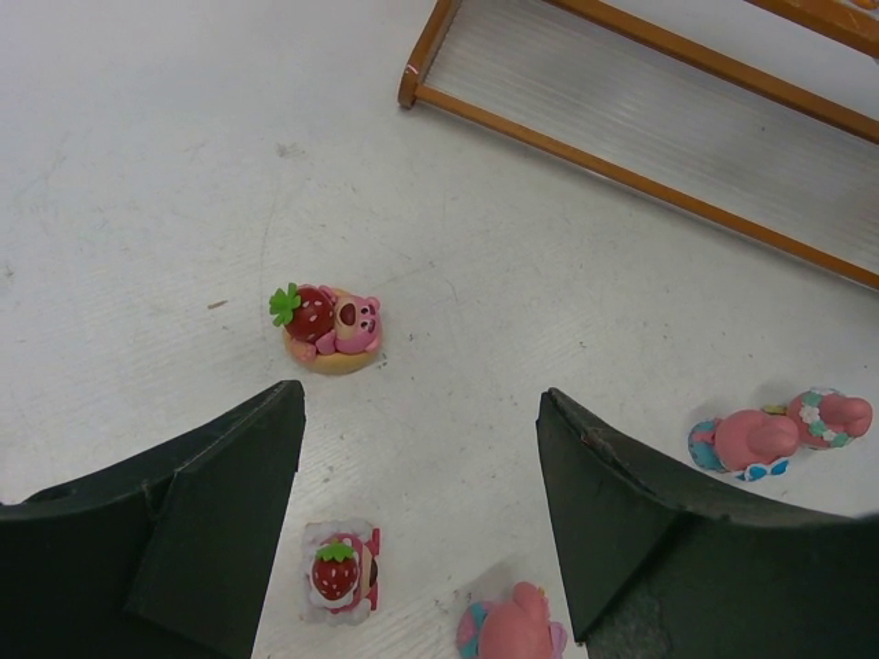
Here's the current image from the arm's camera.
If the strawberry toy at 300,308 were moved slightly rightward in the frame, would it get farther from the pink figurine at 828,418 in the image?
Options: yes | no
no

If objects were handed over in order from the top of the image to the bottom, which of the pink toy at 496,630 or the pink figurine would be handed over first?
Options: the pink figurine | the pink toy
the pink figurine

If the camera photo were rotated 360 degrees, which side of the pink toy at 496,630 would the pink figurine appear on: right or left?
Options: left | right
right

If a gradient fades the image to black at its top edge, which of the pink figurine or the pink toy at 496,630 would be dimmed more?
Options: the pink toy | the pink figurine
the pink figurine

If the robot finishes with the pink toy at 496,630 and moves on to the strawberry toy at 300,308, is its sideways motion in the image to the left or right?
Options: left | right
left

